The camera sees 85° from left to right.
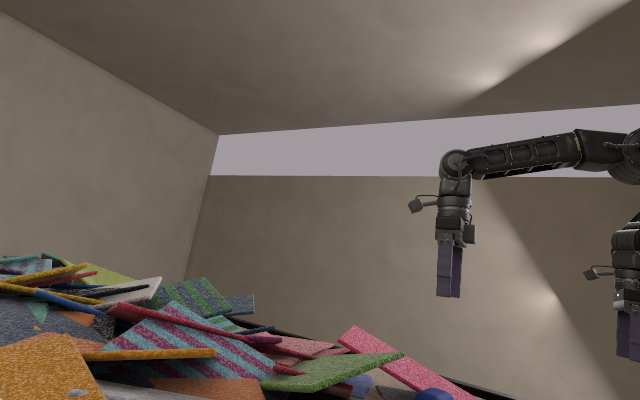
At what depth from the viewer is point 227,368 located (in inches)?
22.40

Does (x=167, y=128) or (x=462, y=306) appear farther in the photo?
(x=167, y=128)

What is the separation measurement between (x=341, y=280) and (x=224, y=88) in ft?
7.153

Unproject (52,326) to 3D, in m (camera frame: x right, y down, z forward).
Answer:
(-0.408, 0.193, 0.537)

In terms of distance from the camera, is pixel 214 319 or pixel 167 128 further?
pixel 167 128

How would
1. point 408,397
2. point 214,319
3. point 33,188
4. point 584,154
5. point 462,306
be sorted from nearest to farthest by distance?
1. point 584,154
2. point 408,397
3. point 214,319
4. point 462,306
5. point 33,188

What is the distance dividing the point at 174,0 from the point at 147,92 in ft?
5.734

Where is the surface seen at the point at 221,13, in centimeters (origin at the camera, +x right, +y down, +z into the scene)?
(-66.8, -126.5, 238.7)

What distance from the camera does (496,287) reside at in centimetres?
272.1

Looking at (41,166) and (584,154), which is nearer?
(584,154)

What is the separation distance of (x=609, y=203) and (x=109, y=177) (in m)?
4.331

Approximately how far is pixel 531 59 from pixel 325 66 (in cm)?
144.0

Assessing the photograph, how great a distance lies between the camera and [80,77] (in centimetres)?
329.2

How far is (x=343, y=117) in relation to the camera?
3.634 meters

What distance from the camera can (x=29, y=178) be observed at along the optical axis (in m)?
2.985

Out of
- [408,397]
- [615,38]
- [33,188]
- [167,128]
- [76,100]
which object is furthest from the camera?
[167,128]

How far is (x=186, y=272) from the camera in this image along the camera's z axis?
438.5cm

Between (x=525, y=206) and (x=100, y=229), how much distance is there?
3.877m

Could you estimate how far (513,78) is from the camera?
8.382ft

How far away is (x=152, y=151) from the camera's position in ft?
12.966

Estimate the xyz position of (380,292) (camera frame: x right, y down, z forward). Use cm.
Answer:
(54.1, 82.7, 314.7)

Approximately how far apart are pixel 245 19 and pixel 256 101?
4.021 feet

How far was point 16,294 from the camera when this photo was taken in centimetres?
64.7
